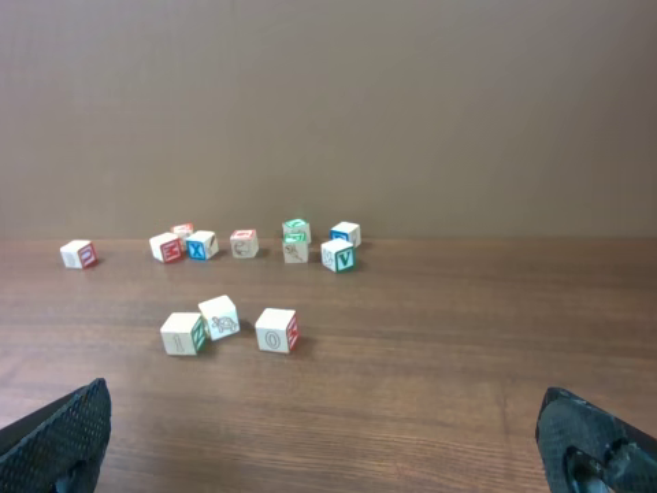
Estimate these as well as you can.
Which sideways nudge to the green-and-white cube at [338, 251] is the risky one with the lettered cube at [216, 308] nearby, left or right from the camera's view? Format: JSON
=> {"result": "left"}
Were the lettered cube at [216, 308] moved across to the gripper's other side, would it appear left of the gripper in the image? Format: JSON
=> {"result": "no"}
